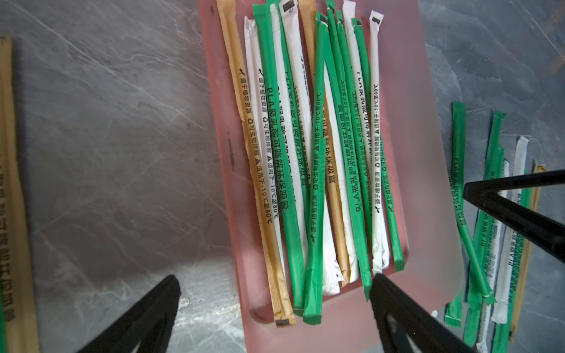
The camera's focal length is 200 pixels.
Query: Should you shift left or right to be lined up with the green straw seen at (262, 11)?
Result: Left.
Query: What's the left-right and up-down distance between where the gripper is pointing and the tan paper-wrapped straw seen at (283, 313)? I need it in m.
Result: Right by 0.004 meters, down by 0.060 meters.
Query: In the direction the fingers point, how far is the tan paper-wrapped straw seen at (283, 313) ahead of the jaws? I need it in m.
Result: About 0.022 meters.
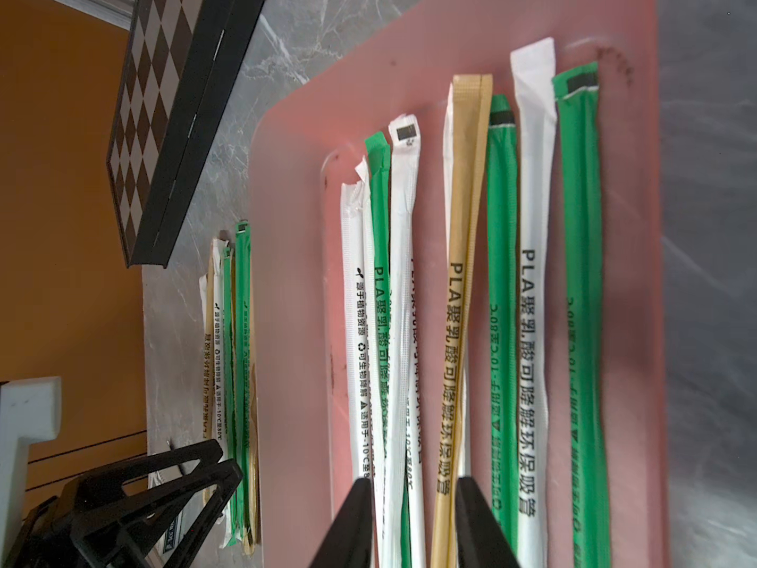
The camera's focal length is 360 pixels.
Query: Should you shift left or right to be lined up with the green straw seen at (574, 84)?
Result: Right.
Query: In the direction the fingers point, how far is the green straw seen at (574, 84) ahead of the jaws? I need it in m.
Result: About 0.075 meters.
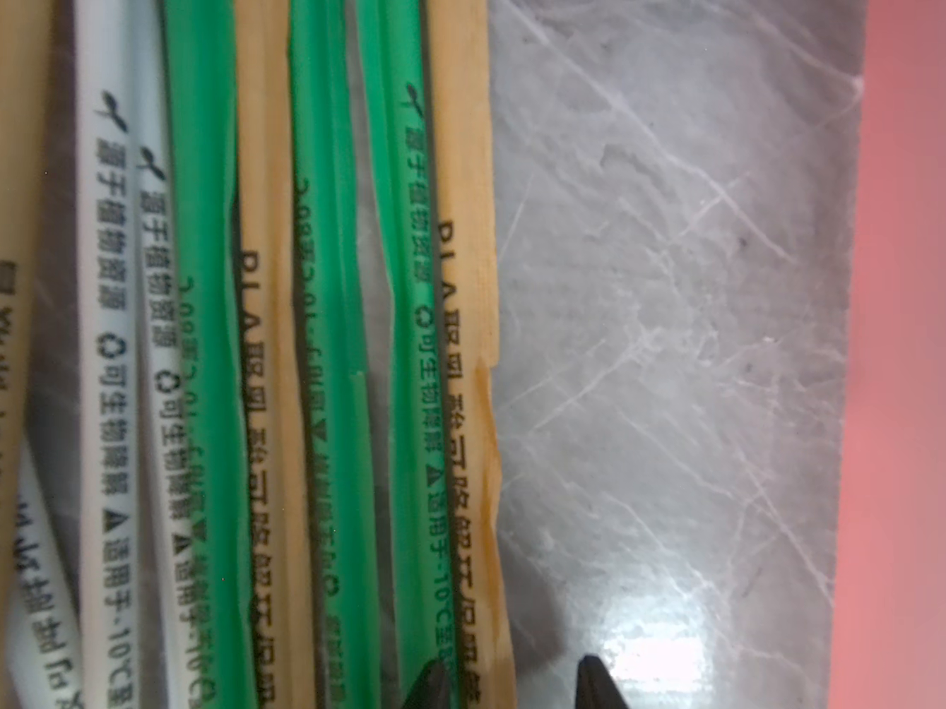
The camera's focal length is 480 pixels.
Query: Should you shift left or right to be lined up with the outermost green straw seen at (415, 564)?
Result: Left.
Query: In the direction the fingers point, how far is the outermost green straw seen at (415, 564) ahead of the jaws? I need it in m.
Result: About 0.010 meters.
